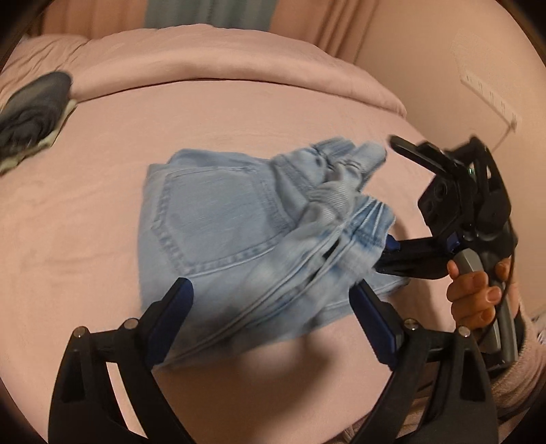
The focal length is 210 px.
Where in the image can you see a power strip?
(488, 92)

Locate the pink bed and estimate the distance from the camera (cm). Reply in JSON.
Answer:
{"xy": [102, 212], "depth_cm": 14.7}

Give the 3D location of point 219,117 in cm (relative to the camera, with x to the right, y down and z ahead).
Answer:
(-8.0, -16.5, 28.5)

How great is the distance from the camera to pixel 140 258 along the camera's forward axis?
13.8cm

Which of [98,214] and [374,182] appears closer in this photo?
[98,214]

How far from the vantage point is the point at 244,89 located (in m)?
0.39

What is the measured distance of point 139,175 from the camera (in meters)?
0.18

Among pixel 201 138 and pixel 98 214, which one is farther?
pixel 201 138

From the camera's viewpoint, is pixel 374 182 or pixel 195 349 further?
pixel 374 182

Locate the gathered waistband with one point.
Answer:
(345, 191)

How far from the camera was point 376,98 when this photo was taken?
2.119 feet

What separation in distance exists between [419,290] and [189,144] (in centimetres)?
32.9

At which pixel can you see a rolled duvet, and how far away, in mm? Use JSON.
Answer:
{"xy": [222, 65], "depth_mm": 378}

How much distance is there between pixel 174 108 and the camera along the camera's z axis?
279 millimetres

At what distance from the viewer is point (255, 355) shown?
0.420ft

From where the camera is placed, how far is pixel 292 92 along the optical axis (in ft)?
1.52

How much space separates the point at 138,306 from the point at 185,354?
4.8 centimetres

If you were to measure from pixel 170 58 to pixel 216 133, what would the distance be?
252mm

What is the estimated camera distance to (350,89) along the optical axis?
585 millimetres

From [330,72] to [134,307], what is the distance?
0.76m

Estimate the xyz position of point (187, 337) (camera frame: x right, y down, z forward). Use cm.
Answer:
(-5.4, 7.1, 11.3)
